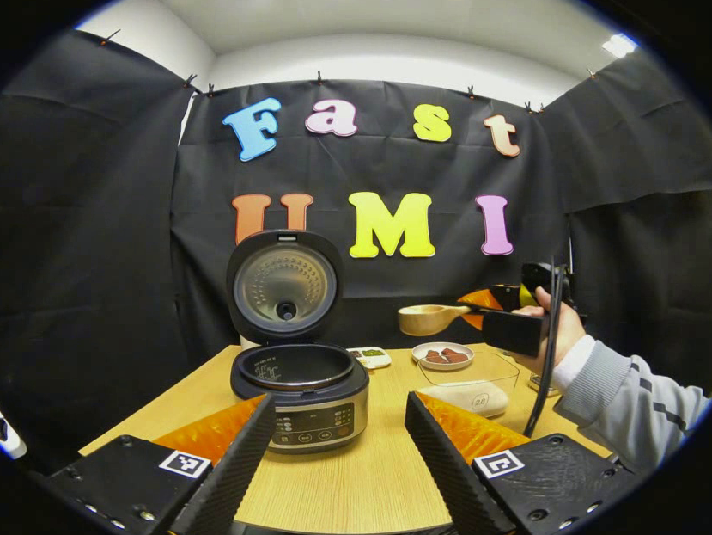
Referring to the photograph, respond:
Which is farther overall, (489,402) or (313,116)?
(313,116)

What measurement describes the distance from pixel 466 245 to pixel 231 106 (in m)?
1.290

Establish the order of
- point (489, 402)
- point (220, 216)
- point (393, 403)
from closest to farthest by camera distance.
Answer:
point (489, 402) < point (393, 403) < point (220, 216)

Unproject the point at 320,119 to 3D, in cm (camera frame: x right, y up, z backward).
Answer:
(-15.0, 73.2, -102.6)

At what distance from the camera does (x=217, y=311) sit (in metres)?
0.966

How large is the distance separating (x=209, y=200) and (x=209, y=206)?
2.7 centimetres

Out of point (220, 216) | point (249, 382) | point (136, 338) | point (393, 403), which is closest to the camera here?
point (249, 382)

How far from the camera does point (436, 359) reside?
0.758m

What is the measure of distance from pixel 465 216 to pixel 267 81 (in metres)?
1.204

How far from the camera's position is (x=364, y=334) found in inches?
41.08

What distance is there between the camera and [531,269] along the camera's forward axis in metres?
0.286

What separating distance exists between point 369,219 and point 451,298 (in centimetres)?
49.1

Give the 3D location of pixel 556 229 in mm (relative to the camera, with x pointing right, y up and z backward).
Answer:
(961, 221, -1044)

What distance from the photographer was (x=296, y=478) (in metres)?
0.270

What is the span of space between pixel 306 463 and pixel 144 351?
2.701 ft

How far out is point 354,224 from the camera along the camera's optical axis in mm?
1059

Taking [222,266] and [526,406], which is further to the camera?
[222,266]

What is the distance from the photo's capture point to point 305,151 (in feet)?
3.382

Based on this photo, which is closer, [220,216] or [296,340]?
[296,340]

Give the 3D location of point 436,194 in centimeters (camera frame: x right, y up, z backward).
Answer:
(34.1, 35.1, -108.7)

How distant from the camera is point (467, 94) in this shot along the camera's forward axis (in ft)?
3.554

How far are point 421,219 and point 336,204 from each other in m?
0.350

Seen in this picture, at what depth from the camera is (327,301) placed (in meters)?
0.527
